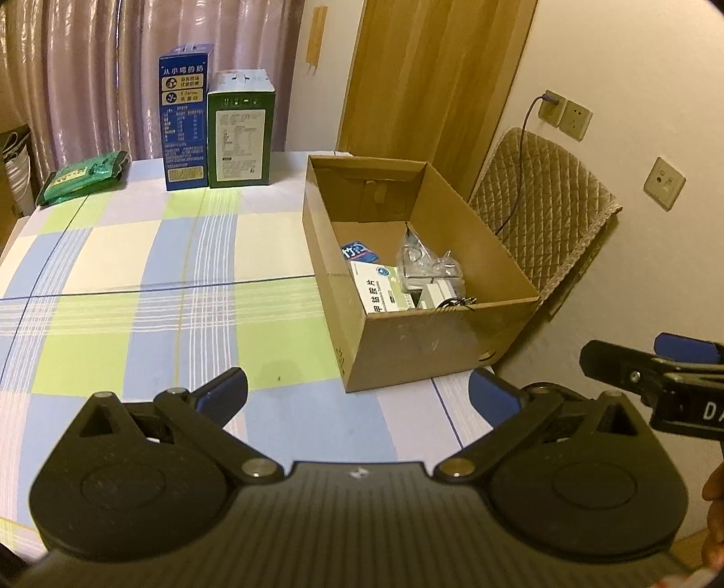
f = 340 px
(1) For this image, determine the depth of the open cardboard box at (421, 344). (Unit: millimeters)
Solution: 331 mm
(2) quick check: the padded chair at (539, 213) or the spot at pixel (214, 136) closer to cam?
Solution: the spot at pixel (214, 136)
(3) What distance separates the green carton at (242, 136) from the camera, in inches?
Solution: 22.3 in
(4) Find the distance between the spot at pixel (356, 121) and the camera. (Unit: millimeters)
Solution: 792 mm
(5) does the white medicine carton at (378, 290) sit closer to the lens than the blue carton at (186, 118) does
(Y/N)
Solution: Y
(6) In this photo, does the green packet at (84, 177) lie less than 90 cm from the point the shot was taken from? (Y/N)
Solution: Y
